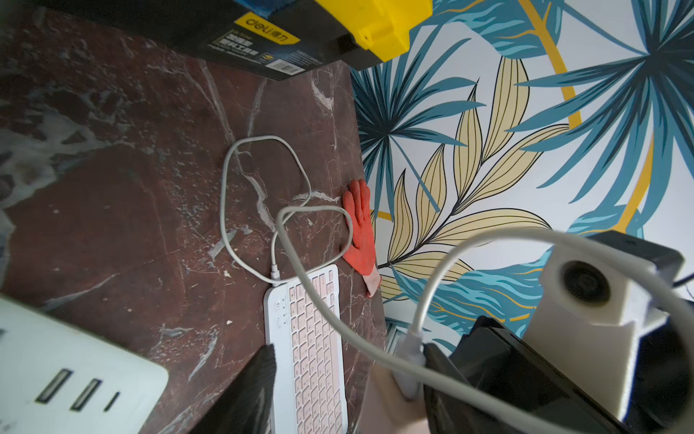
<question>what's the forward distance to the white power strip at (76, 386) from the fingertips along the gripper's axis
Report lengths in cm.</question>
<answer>0.7</answer>
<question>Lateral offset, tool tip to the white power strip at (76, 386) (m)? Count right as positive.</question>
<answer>-0.130</answer>
